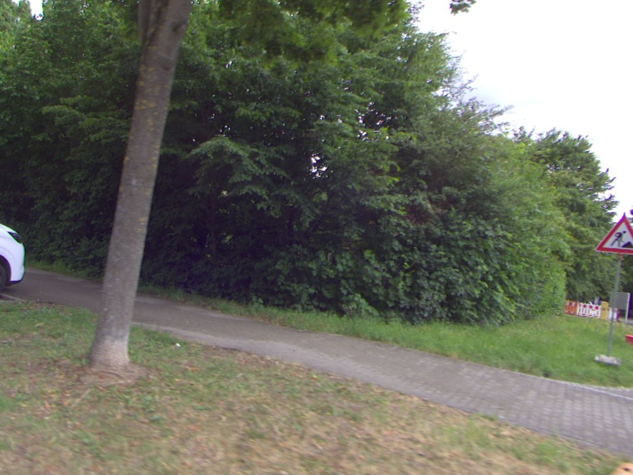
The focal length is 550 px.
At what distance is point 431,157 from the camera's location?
11.9m

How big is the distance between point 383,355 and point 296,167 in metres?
4.57

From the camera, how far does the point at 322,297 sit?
42.9ft

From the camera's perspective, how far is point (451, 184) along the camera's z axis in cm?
1317

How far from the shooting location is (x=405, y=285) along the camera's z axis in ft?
40.4

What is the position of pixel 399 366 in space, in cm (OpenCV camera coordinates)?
(115, 174, 782)

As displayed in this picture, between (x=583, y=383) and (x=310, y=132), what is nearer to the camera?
(x=583, y=383)

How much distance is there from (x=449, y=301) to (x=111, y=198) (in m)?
9.59

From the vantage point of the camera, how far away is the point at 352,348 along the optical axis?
8.64 metres

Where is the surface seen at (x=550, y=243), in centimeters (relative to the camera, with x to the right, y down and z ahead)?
(609, 16, 1520)

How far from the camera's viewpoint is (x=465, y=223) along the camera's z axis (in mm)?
11882

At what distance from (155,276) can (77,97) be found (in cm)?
475

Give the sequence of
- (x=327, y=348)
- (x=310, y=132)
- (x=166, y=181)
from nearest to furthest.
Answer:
(x=327, y=348), (x=310, y=132), (x=166, y=181)

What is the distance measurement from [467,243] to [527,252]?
2846 mm

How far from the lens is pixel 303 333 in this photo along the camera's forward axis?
981 centimetres

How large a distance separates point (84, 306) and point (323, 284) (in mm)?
5544

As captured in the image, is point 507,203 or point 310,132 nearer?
point 310,132

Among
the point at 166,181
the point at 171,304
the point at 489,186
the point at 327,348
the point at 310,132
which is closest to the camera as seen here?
the point at 327,348

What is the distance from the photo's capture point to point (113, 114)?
1361cm

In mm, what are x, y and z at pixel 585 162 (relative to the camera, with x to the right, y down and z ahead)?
(14865, -4035, 32570)

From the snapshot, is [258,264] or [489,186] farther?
[258,264]

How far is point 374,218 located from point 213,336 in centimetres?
619

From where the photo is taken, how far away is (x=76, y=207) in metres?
15.0
